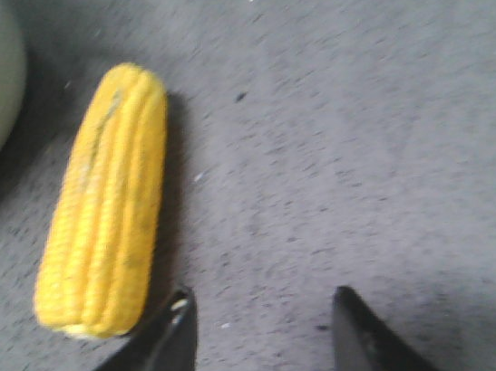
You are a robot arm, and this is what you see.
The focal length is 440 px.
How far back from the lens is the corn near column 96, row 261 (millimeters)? It's 195 mm away.
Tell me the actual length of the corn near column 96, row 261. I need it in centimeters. Around 14.6 cm long.
